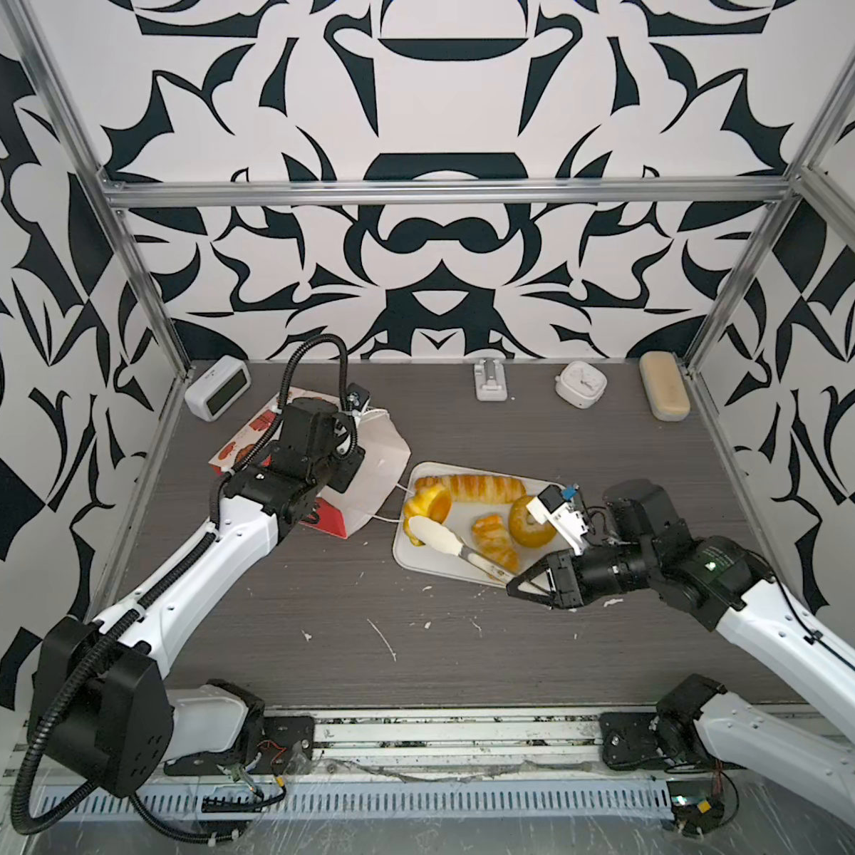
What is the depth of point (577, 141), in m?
0.903
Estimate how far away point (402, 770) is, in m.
0.741
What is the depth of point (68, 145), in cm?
86.7
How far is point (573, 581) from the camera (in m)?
0.620
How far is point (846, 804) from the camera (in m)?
0.480
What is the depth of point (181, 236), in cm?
104.6
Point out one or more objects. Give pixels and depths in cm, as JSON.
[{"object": "small white alarm clock", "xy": [580, 383], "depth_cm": 115.0}, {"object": "white digital clock", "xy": [215, 393], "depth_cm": 108.9}, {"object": "small circuit board", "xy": [696, 802], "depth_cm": 71.4}, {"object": "beige glasses case", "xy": [667, 395], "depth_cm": 112.5}]
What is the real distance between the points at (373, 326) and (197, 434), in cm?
43.7
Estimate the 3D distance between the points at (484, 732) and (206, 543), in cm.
51.4
